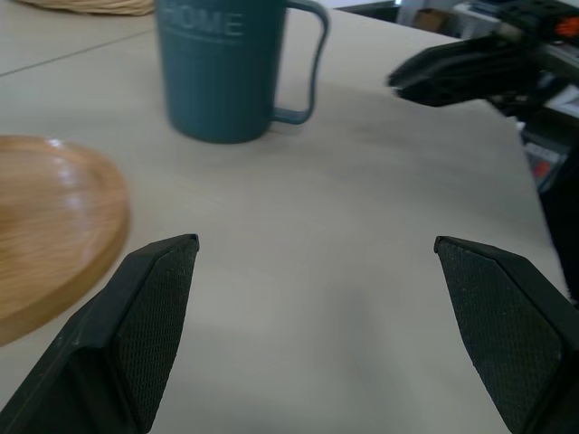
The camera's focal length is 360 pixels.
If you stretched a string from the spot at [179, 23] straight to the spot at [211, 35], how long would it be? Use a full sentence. The Euclidean distance from the spot at [179, 23] to the spot at [211, 35] measures 1.8 cm.
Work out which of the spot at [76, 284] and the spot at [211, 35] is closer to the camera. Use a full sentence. Looking at the spot at [76, 284] and the spot at [211, 35], the camera sits closer to the spot at [76, 284].
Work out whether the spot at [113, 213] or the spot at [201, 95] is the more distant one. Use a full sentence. Checking the spot at [113, 213] against the spot at [201, 95], the farther from the camera turns out to be the spot at [201, 95].
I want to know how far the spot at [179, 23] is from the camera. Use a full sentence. Relative to the camera, the spot at [179, 23] sits at a depth of 18.7 cm.
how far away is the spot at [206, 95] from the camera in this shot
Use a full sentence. The z-distance from the camera to the spot at [206, 95] is 21.2 cm.
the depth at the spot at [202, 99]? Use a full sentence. By my estimate, the spot at [202, 99] is 21.4 cm from the camera.
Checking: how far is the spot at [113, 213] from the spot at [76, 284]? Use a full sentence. The Euclidean distance from the spot at [113, 213] to the spot at [76, 284] measures 3.9 cm.
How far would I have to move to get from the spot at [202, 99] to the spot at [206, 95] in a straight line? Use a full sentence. The segment joining the spot at [202, 99] and the spot at [206, 95] has a length of 0.4 cm.
